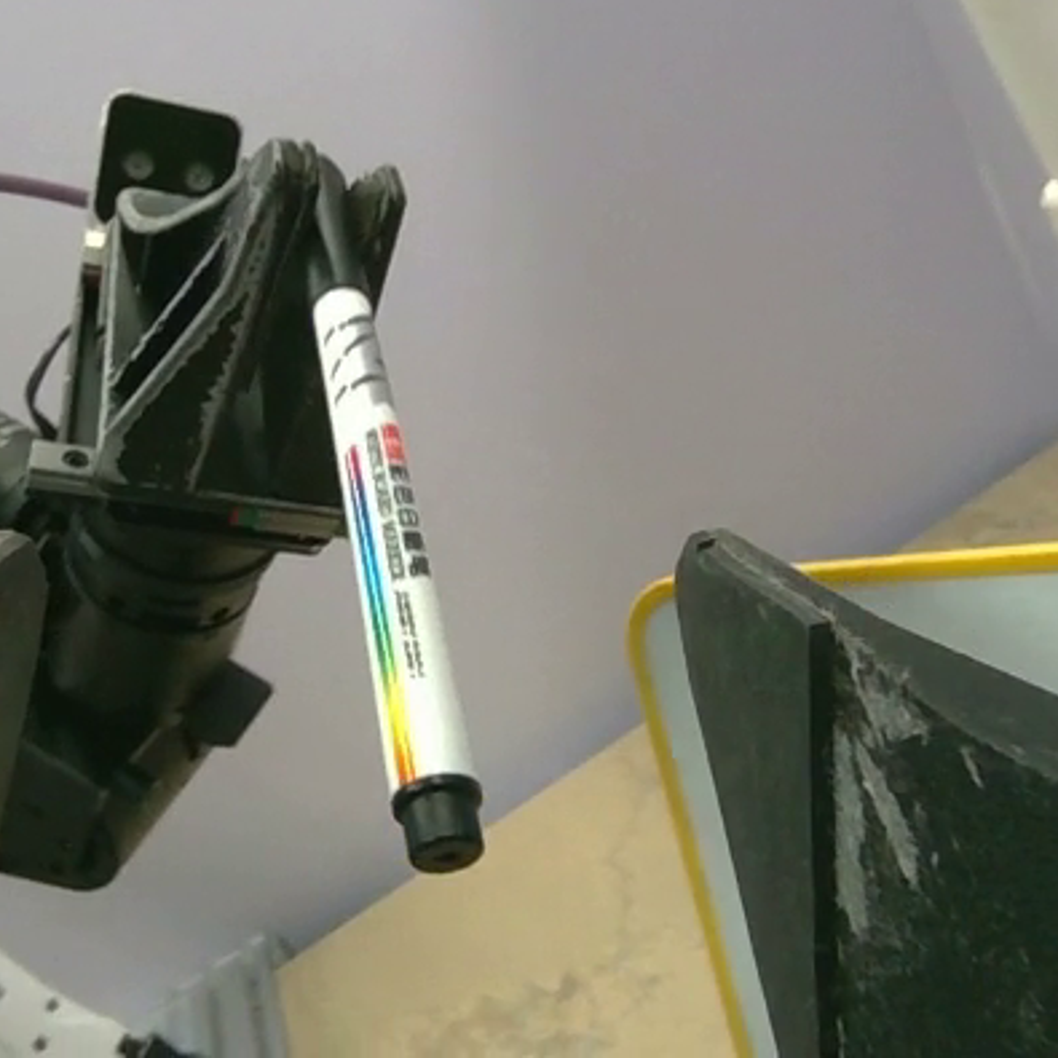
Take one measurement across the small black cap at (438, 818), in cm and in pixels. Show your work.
Real size ≈ 1.1 cm
Opposite edges: (436, 778), (441, 872)
Apparent size = √((441 − 436)² + (872 − 778)²) = 94 px
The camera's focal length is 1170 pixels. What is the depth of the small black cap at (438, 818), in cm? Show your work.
Depth = focal length × real size ÷ apparent size = 1170 × 1.1 ÷ 94 = 13.7 cm
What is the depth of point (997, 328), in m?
0.874
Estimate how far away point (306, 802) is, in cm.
81.5
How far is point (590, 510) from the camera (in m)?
0.829
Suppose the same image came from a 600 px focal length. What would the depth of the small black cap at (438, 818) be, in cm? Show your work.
Depth = focal length × real size ÷ apparent size = 600 × 1.1 ÷ 94 = 7.0 cm
